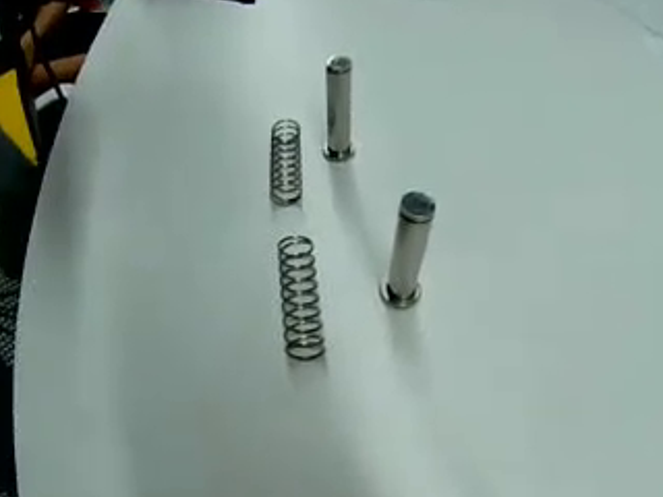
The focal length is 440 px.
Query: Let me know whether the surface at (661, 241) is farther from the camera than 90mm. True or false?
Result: True
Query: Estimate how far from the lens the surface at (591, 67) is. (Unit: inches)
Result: 11.9in
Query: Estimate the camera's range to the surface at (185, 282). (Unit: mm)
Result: 191mm
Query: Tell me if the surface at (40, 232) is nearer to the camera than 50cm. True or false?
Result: True
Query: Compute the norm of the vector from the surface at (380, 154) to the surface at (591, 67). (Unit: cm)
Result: 23.1cm
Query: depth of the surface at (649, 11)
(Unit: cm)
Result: 43.8cm
